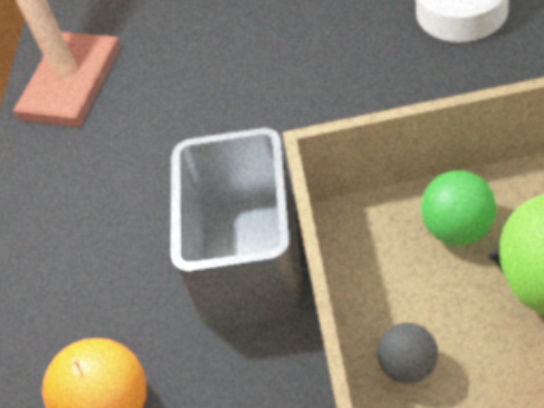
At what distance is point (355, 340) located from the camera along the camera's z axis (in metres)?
0.621

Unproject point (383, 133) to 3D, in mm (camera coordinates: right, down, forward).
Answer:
(79, -50, 652)

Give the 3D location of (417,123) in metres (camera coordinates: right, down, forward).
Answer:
(0.102, -0.057, 0.649)

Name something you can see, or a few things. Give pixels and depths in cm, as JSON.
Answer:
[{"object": "ball", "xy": [407, 353], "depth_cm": 56.7}, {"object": "bin", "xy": [235, 224], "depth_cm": 69.9}]

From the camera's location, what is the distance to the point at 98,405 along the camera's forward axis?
570mm

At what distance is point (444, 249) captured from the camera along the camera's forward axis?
2.146ft

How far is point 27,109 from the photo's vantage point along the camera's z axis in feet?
2.607

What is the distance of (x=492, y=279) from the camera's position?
632 millimetres

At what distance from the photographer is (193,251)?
2.142ft

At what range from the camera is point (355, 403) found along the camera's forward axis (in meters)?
0.592

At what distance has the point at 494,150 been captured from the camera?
0.682 metres
